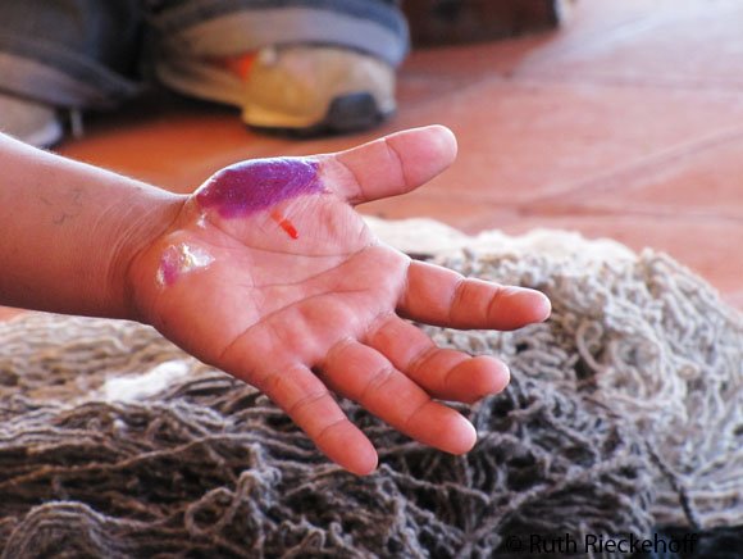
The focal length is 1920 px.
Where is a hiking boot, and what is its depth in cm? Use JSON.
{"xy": [292, 86], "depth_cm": 146.9}
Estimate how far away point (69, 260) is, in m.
0.801
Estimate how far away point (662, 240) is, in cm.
114.4
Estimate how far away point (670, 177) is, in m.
1.286
